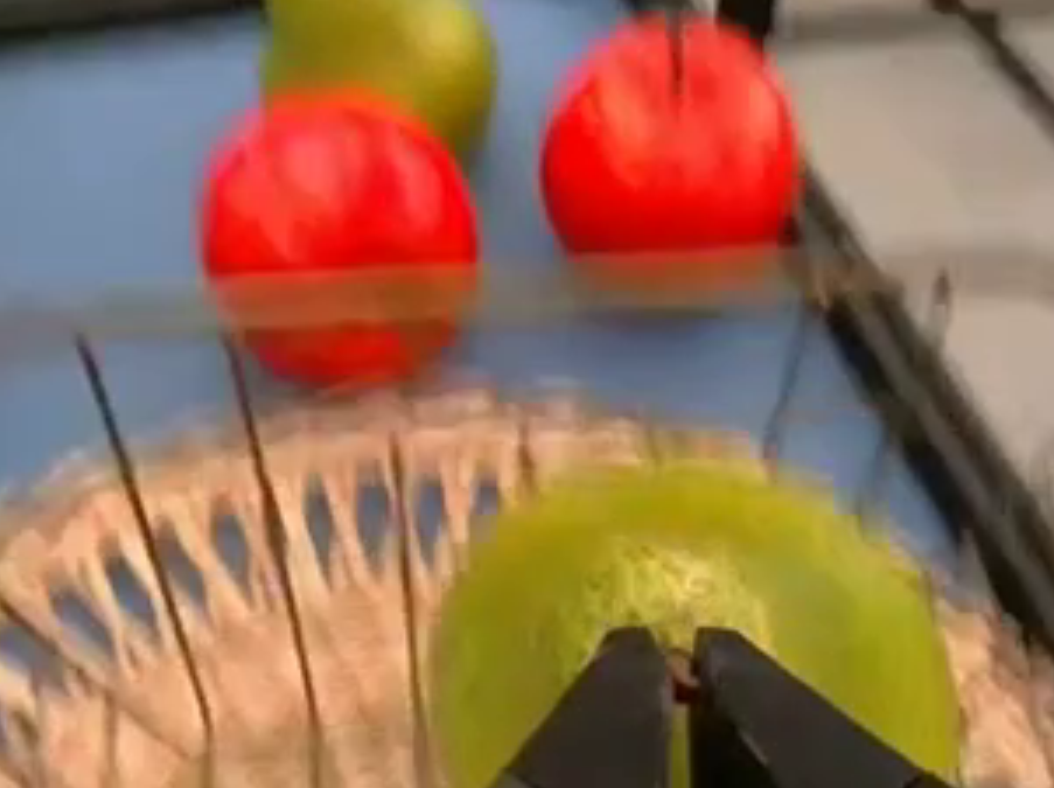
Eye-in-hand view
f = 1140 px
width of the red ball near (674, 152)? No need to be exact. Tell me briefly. A grasp on the red ball near (674, 152) requires a jaw opening of about 7 cm.
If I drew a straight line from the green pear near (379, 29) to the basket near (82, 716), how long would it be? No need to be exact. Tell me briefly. The green pear near (379, 29) and the basket near (82, 716) are 21 cm apart.
